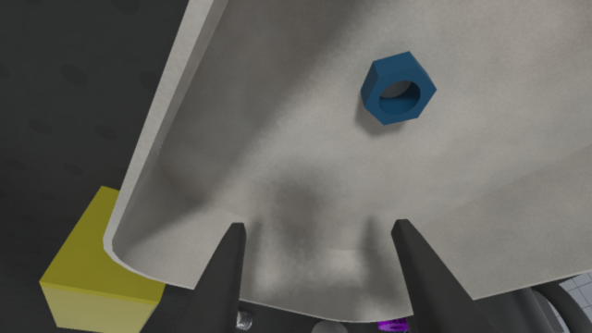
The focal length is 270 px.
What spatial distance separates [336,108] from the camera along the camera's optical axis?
0.334ft

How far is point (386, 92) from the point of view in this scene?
96mm

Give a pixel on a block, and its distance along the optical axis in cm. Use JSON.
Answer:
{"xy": [97, 279], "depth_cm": 12.0}

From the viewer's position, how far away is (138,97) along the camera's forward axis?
10.4 centimetres

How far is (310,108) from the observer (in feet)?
0.34

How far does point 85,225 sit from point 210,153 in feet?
0.23

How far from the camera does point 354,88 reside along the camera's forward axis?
0.10m

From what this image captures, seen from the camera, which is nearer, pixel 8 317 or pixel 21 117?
pixel 21 117

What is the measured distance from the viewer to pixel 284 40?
8.4cm

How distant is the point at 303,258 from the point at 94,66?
141 millimetres

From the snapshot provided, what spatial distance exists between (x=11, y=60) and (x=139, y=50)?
0.05m

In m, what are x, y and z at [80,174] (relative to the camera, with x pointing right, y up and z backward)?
(-0.111, -0.004, -0.139)

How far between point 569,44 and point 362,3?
6.6 cm

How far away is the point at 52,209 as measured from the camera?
0.17 meters

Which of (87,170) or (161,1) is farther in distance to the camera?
(87,170)

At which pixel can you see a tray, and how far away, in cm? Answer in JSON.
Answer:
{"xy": [353, 174], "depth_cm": 12.9}

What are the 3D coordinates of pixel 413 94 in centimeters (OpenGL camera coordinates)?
(3.9, 2.4, -9.0)

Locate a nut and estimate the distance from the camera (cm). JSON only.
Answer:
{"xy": [402, 102], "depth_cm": 9.3}

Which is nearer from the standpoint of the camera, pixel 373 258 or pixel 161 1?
pixel 161 1

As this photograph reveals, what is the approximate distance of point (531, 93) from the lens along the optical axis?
0.311 feet
